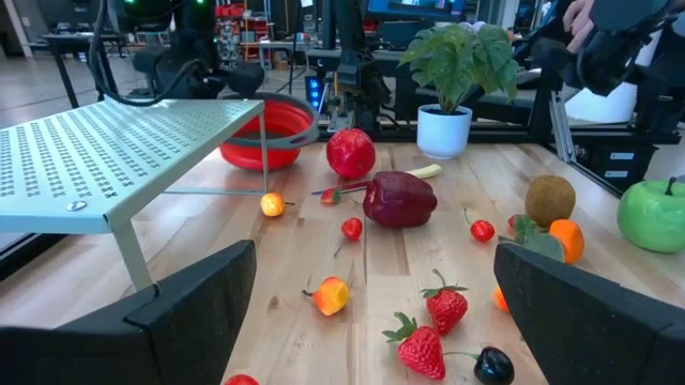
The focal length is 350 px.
Q: In this gripper-camera view, which is closer to the fingertips: the kiwi or the strawberry at pixel (420, 351)?
A: strawberry
Q: Does the strawberry at pixel (420, 351) lie closer to the camera than the fruit at pixel (350, 151), or farther from it?
A: closer
Q: in this photo, which way does the kiwi have to slide to end up at the fruit at pixel (350, 151): right or left?
A: left
Q: vertically in the picture, does the strawberry at pixel (420, 351) go down or up to reach the fruit at pixel (350, 151)?
A: up
